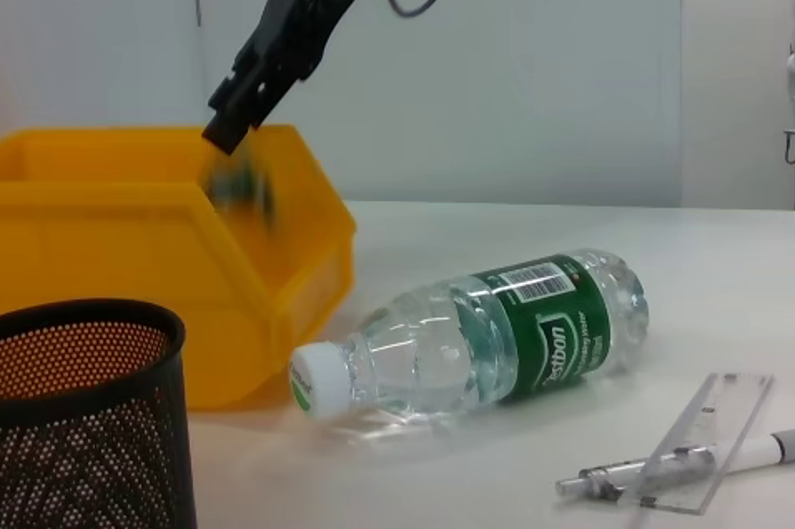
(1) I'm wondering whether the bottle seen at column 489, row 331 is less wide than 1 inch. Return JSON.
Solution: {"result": false}
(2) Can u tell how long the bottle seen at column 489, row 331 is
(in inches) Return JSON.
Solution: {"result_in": 7}
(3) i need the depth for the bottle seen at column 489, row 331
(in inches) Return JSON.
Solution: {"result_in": 18}
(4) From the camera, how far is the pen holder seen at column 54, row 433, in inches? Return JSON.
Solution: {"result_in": 12}
